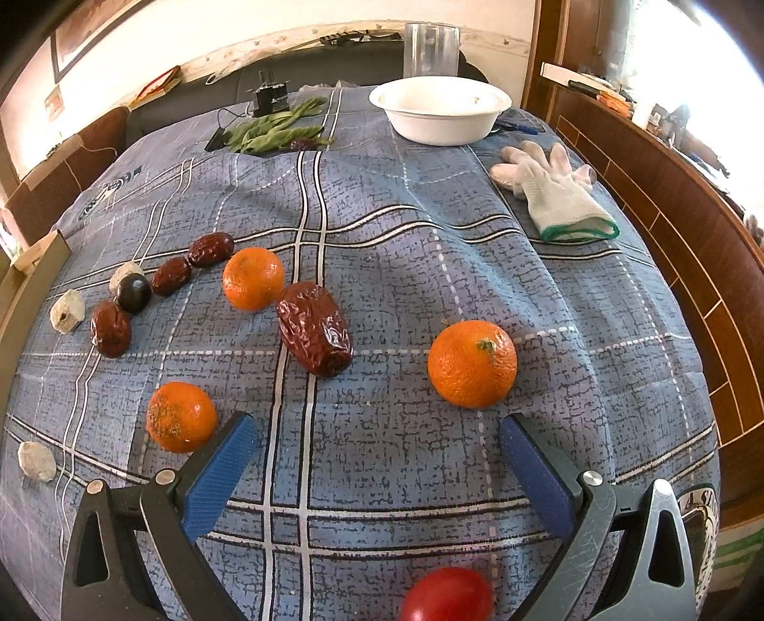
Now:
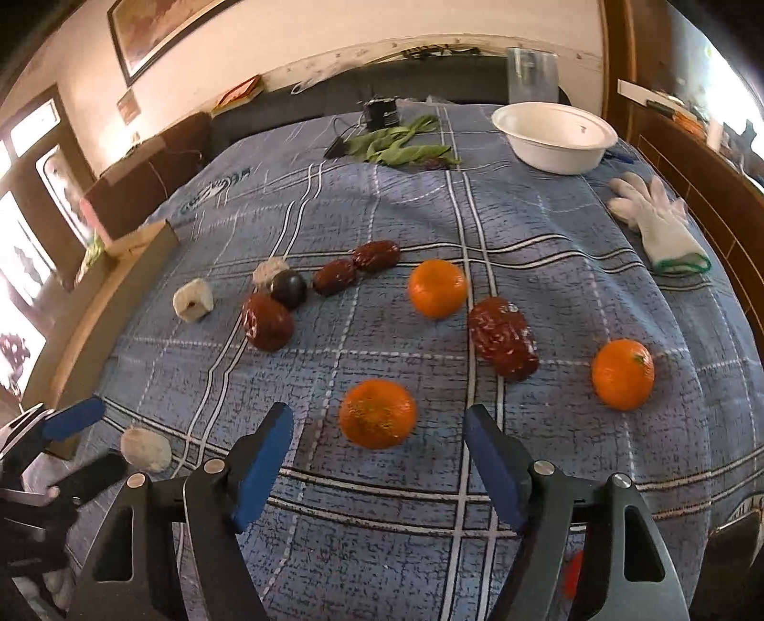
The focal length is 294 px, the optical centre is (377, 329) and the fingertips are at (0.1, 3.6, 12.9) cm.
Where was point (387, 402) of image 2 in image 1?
[175, 405]
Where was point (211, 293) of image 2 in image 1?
[83, 302]
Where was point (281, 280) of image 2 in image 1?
[125, 285]
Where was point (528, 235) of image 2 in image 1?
[370, 209]
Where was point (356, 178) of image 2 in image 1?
[220, 170]
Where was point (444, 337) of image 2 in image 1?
[258, 331]
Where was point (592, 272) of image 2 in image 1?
[440, 242]
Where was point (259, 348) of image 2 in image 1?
[107, 355]
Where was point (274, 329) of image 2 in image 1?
[112, 336]
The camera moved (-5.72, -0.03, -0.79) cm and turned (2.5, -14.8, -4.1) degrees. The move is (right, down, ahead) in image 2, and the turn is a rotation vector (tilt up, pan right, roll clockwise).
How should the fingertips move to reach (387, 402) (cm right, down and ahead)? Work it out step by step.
Same point in image 1: (175, 405)
Lens distortion: too large to triangulate
Estimated depth ≈ 11.4 cm
Right of the camera = (x - centre x) · depth / focal length = (387 - 377) · 11.4 / 294 = 0.4 cm
Down from the camera = (y - centre y) · depth / focal length = (402 - 329) · 11.4 / 294 = 2.8 cm
Offset = (right, down, depth) - fingertips = (0.4, 2.8, 11.4) - (0.1, 3.6, 12.9) = (0.3, -0.8, -1.5) cm
Would the fingertips close on that exact spot? maybe
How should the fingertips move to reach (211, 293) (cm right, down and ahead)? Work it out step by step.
Same point in image 1: (83, 302)
Lens distortion: too large to triangulate
Estimated depth ≈ 20.6 cm
Right of the camera ≈ -13.3 cm
Down from the camera ≈ -2.9 cm
Offset = (right, down, depth) - fingertips = (-13.3, -2.9, 20.6) - (0.1, 3.6, 12.9) = (-13.4, -6.5, 7.7) cm
Would the fingertips close on that exact spot? no
